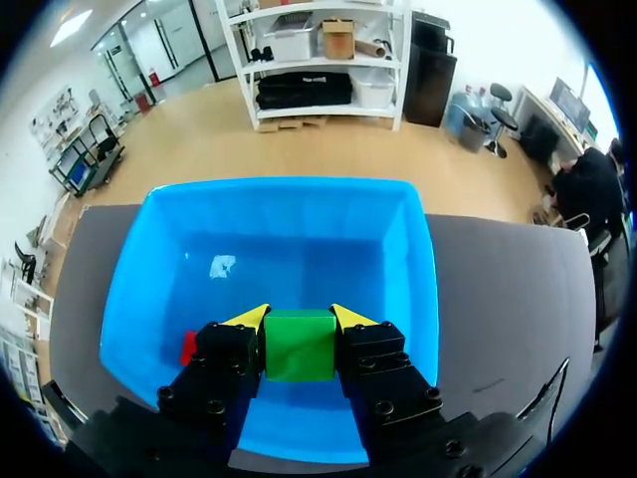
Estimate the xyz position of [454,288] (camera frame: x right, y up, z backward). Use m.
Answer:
(0.135, -0.052, -0.155)

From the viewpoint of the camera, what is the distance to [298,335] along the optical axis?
8.6cm

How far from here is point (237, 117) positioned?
5.531ft

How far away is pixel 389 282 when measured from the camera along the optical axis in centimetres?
15.5

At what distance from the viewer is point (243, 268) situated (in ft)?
0.61

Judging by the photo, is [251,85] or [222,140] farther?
[222,140]

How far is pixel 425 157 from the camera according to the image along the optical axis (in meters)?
1.21

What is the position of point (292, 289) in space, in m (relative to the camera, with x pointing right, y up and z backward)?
(-0.013, -0.048, -0.173)

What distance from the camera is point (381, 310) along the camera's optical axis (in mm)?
154

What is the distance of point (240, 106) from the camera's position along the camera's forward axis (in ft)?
5.91

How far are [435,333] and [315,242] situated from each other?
0.13m

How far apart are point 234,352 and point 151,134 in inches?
114.99

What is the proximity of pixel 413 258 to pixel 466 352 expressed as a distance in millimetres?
120

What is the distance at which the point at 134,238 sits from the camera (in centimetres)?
13.6

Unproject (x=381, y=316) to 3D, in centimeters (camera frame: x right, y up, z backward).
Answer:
(5.9, -6.7, -15.2)

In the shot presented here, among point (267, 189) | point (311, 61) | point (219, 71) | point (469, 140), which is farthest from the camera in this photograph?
point (219, 71)

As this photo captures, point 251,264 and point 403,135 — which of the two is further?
point 403,135

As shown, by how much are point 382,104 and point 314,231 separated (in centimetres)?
150.5

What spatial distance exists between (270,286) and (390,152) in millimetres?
1347

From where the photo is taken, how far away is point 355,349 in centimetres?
7.0

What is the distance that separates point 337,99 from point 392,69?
1.720 feet

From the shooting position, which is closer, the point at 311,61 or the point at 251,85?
the point at 311,61

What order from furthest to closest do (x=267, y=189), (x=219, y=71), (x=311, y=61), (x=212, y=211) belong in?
(x=219, y=71), (x=311, y=61), (x=212, y=211), (x=267, y=189)
